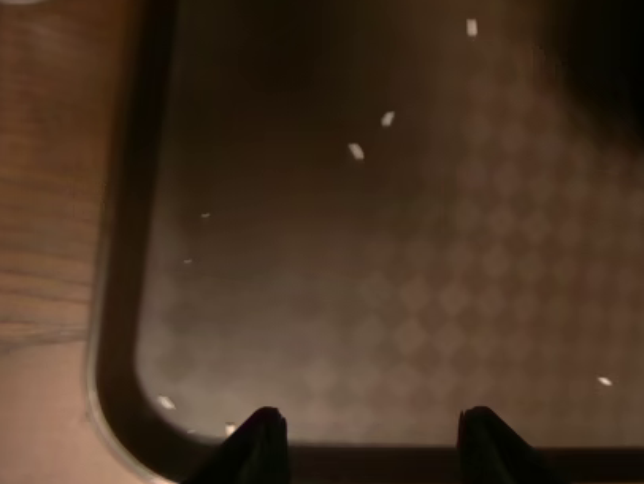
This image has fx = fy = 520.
fingers to the dark brown serving tray at (476,267) forward along the gripper's axis: 12 centimetres
the dark brown serving tray at (476,267) lateral side vs the fingertips: right
